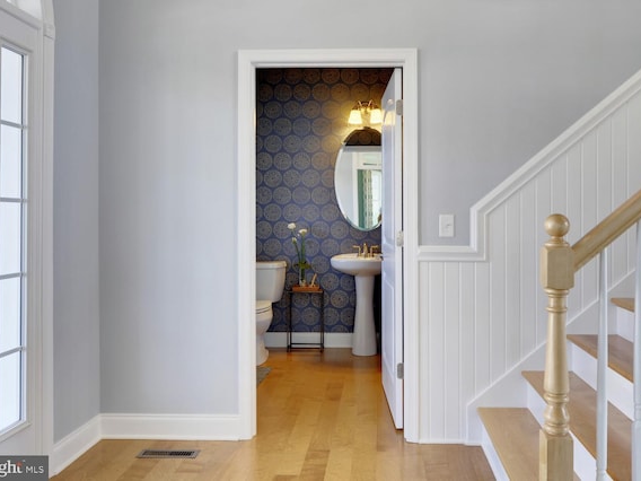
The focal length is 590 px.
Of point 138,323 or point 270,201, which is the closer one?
point 138,323

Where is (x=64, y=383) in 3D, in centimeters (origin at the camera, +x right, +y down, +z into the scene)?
(-127, 71, 294)

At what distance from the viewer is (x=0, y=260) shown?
250 cm

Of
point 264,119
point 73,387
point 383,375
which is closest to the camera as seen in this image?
point 73,387

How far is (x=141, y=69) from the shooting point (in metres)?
3.28

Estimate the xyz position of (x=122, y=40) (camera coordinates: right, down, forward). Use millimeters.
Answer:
(-1098, -1111, 3278)

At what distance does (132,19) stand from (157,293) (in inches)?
59.9

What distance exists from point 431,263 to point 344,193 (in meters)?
2.38

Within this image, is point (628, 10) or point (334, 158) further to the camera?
point (334, 158)

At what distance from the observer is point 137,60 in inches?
129

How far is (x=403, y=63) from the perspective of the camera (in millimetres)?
3164

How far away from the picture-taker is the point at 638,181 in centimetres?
302

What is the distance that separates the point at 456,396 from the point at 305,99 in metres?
3.21

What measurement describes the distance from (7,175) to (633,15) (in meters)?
3.17

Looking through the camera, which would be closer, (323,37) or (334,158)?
(323,37)

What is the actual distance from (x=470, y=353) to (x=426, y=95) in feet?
4.62

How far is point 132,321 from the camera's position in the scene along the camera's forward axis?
3286 mm

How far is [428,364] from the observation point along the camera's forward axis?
10.3ft

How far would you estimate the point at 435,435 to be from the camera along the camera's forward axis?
10.3 feet

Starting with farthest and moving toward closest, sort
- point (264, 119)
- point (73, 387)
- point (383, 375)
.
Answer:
point (264, 119) → point (383, 375) → point (73, 387)

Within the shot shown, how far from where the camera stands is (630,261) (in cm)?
303

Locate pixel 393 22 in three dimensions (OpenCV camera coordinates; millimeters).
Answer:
(394, -1180, 3165)

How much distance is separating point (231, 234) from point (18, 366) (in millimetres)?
1208
